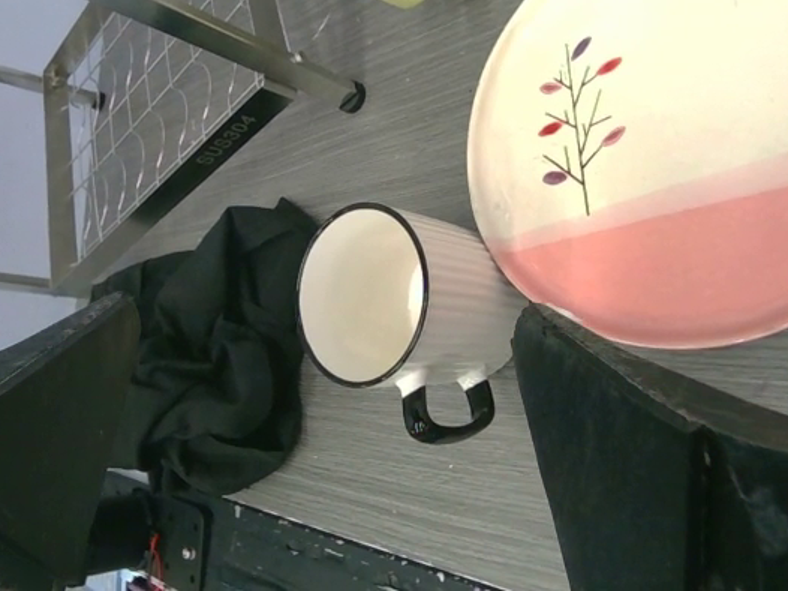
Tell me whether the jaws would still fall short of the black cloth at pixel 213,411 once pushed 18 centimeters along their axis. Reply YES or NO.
NO.
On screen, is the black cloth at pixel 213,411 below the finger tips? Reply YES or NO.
YES.
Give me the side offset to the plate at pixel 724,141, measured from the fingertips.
16.4 centimeters to the right, roughly.
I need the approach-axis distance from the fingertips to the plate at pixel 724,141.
Roughly 11.9 centimeters ahead of the tips.
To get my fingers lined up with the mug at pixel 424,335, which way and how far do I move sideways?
4.2 centimeters to the right, approximately.
